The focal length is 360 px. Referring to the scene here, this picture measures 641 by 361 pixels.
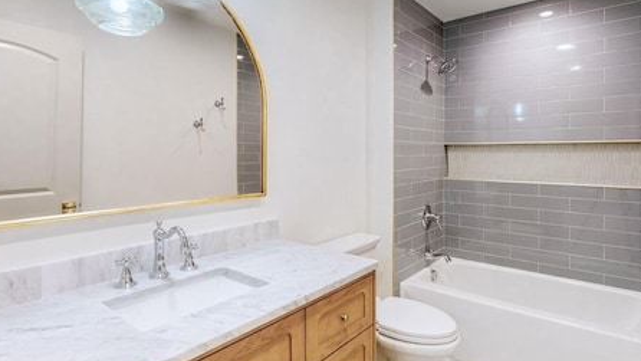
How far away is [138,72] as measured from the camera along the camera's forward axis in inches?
55.2

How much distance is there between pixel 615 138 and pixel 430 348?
1.95 metres

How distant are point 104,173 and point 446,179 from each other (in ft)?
8.43

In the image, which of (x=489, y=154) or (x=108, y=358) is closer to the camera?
(x=108, y=358)

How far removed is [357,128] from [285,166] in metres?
0.71

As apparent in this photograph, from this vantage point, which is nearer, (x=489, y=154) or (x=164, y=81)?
(x=164, y=81)

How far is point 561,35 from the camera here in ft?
8.05

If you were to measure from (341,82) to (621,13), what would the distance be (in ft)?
6.63

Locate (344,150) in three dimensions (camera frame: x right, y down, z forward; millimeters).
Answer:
(168, -204, 2327)

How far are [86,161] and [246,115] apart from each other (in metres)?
0.67

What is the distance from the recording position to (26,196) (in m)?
1.18

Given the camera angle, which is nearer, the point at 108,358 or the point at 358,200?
the point at 108,358

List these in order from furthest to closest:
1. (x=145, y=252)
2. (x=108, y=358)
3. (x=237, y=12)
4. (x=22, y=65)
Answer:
(x=237, y=12), (x=145, y=252), (x=22, y=65), (x=108, y=358)

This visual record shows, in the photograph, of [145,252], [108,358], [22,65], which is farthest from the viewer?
[145,252]

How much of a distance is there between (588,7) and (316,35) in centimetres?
201

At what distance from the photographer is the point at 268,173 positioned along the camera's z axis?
1.86 m

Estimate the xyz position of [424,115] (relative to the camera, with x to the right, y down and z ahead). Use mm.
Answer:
(852, -526, 2785)

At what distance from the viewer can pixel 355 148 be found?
95.8 inches

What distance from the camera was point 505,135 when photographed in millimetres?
2754

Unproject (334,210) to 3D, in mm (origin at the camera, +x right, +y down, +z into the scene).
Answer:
(100, 182, 2274)

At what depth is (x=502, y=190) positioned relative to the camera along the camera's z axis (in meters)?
2.81

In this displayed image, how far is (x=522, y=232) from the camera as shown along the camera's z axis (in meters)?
2.74

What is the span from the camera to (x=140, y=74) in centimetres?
141
